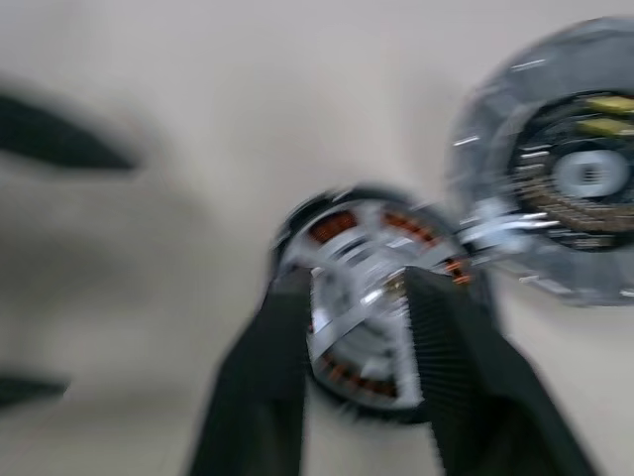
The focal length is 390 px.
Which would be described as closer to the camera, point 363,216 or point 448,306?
point 448,306

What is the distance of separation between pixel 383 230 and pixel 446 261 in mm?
27

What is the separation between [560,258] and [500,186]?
3.4 cm

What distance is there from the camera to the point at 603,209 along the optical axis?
13.8 centimetres

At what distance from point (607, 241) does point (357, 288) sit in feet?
0.30

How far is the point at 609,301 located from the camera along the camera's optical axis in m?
0.14

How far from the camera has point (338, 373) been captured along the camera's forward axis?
126mm

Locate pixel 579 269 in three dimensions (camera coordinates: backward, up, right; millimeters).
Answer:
(-141, -12, 98)

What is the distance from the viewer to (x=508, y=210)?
0.15 meters

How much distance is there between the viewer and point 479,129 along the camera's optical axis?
150 millimetres

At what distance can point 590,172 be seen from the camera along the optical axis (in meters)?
0.14

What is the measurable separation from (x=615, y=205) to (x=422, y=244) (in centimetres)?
6.9

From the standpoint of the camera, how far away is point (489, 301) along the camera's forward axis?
0.497 ft

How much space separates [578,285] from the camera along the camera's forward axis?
141 mm

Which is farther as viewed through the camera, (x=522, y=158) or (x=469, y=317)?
(x=522, y=158)

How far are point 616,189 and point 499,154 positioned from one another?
0.04m

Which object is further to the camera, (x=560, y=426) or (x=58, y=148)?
(x=58, y=148)

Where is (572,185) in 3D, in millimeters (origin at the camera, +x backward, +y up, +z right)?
(-141, 19, 95)

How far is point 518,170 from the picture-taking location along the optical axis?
14.7cm

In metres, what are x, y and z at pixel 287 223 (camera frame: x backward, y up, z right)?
(-0.150, 0.005, -0.009)

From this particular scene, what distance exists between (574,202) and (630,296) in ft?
0.12
